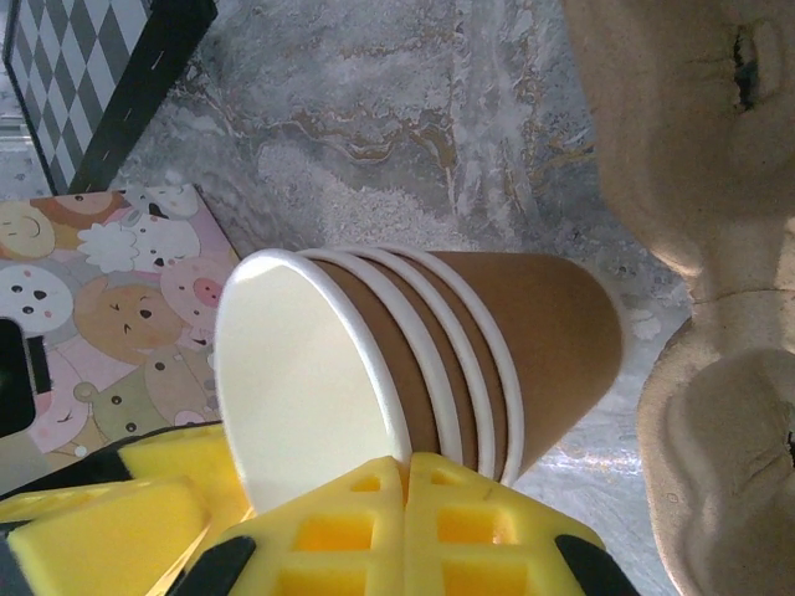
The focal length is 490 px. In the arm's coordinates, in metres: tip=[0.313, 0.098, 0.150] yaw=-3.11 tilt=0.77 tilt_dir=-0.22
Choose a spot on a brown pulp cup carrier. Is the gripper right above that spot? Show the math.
Brown pulp cup carrier: pixel (688, 81)
Going straight down, the gripper lands at: (479, 430)
Error right in the image ≈ 0.020 m
Error up in the image ≈ 0.077 m
Image right, in the arm's axes = (cos(yaw), sin(yaw)) = (cos(-3.11), sin(-3.11)) = (-1.000, -0.032)
Image up, in the arm's axes = (-sin(yaw), cos(yaw)) = (0.032, -1.000)
Move = error right × image right + error up × image up = 0.020 × (-1.000, -0.032) + 0.077 × (0.032, -1.000) = (-0.018, -0.078) m
New position = tip + move = (0.313, 0.098) + (-0.018, -0.078) = (0.295, 0.020) m
Distance to move = √((-0.018)² + (-0.078)²) = 0.080 m
Lined up (within 0.02 m)? 0.080 ≥ 0.02, so no
